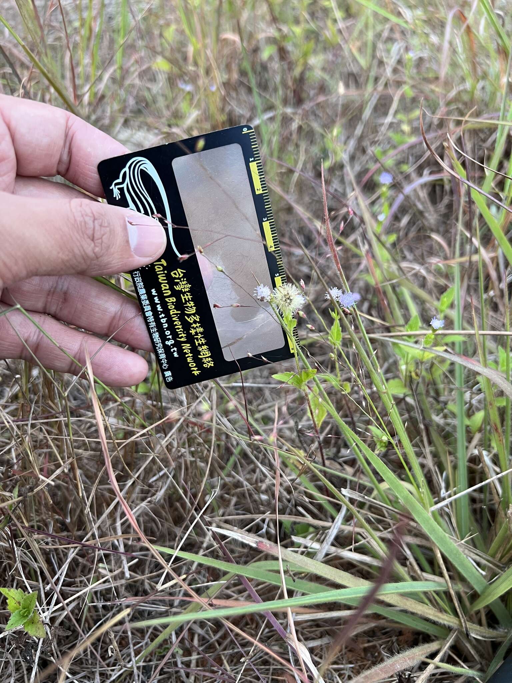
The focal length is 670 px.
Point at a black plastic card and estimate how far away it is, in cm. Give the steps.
Location: (204, 252)
Edge pixels: (188, 140), (224, 374)
Size in pixels = sqrt((224 - 188)**2 + (374 - 140)**2) = 237 px
True size ~ 9.1 cm
Depth = focal length * true size / size in pixels = 670 * 9.1 / 237 = 25.7 cm
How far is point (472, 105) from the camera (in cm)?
32.9
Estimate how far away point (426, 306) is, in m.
0.296
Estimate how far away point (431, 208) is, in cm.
32.6
